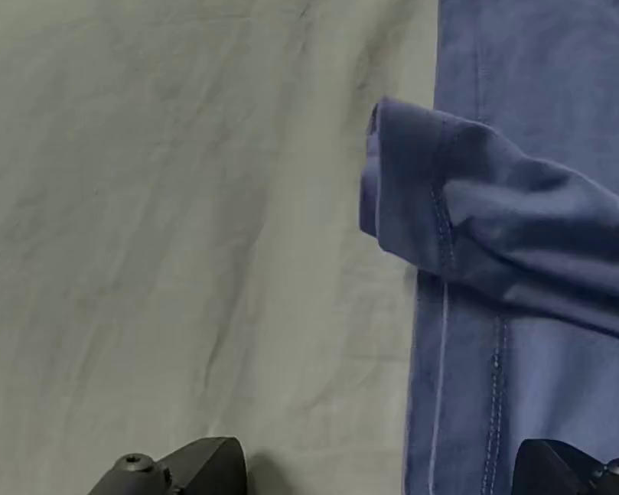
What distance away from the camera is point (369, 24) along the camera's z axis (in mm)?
179

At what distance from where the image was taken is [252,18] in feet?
0.641

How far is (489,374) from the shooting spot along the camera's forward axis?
0.110 meters

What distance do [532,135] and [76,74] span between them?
0.731 feet

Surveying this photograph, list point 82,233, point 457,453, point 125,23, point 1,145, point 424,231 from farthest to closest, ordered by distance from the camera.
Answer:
point 125,23 > point 1,145 > point 82,233 > point 424,231 > point 457,453

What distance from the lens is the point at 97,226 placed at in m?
0.154

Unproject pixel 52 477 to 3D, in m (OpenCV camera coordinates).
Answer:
(-0.086, 0.073, 0.115)

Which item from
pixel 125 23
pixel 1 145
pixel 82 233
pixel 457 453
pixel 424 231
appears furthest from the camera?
pixel 125 23

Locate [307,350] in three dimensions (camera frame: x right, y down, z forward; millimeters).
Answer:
(-1, 29, 120)

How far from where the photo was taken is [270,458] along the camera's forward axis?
109mm

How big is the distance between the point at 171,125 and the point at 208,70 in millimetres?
33

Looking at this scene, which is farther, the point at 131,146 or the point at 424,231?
the point at 131,146

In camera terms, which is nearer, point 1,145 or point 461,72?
point 461,72

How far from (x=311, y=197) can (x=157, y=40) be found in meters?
0.135

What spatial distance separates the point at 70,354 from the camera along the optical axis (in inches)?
5.22

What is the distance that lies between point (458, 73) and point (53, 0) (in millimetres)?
304

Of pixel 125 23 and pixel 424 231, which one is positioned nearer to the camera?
pixel 424 231

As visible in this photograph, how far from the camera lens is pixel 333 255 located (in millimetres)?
132

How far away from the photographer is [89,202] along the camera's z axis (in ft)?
0.526

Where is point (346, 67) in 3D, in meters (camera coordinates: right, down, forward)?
(0.013, -0.073, 0.167)

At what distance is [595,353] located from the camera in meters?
0.125

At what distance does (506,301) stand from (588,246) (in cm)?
3.1

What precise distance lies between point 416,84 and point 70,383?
6.46 inches
